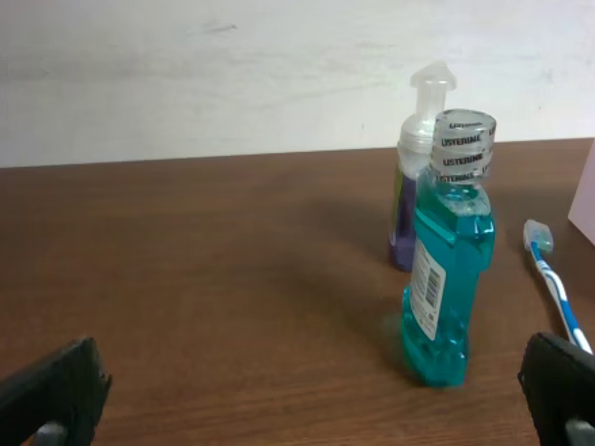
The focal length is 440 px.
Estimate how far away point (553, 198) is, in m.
0.517
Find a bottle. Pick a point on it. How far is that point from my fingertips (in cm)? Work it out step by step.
Where the fingertips would meet: pixel (313, 359), depth ~ 9.5 cm
Bottle: pixel (454, 223), depth ~ 24.0 cm
Ahead = object depth - fingertip depth = 24.0 - 9.5 = 14.5 cm
Right of the fingertips ~ 7.5 cm
Down from the fingertips ~ -2.3 cm
Total distance = sqrt(ahead**2 + right**2 + down**2) = sqrt(14.5**2 + 7.5**2 + (-2.3)**2) = 16.5 cm
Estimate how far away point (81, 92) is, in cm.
57.0
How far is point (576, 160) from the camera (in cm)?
61.1
